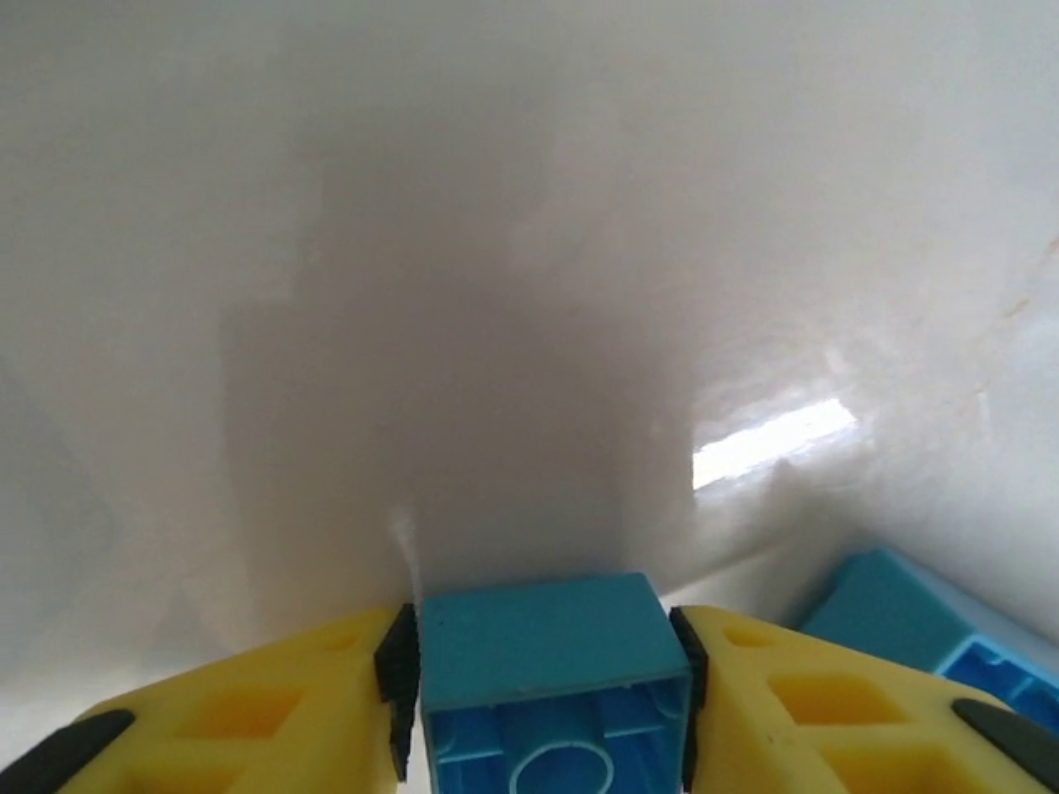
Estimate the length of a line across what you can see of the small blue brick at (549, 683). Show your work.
True size ~ 3.2 cm
Endpoints: (422, 683), (689, 683)
Apparent size = 689 - 422 = 267 px
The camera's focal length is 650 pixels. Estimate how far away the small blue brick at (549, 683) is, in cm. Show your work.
Depth = focal length * true size / apparent size = 650 * 3.2 / 267 = 7.8 cm
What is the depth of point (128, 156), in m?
0.067
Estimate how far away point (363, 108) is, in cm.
6.9
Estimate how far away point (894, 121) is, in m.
0.078
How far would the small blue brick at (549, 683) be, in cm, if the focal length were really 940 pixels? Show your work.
Depth = focal length * true size / apparent size = 940 * 3.2 / 267 = 11.3 cm
